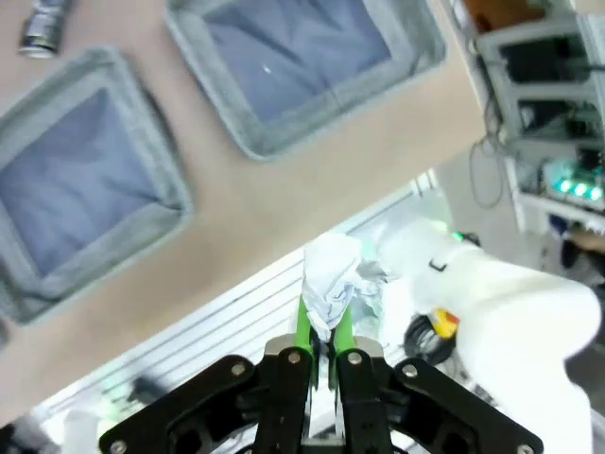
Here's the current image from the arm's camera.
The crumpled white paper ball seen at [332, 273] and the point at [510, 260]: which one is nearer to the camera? crumpled white paper ball seen at [332, 273]
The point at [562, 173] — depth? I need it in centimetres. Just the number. 168.1
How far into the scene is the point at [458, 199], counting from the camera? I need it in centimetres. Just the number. 159.9
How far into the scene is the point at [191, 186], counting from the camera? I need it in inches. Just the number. 15.7
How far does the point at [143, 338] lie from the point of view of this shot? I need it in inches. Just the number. 16.9
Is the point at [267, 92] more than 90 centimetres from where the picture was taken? No.
